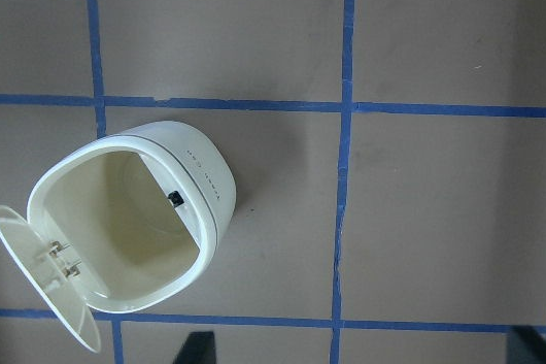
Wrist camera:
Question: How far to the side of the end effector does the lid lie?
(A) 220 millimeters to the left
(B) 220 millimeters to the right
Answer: A

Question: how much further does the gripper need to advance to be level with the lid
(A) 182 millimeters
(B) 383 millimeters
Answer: A

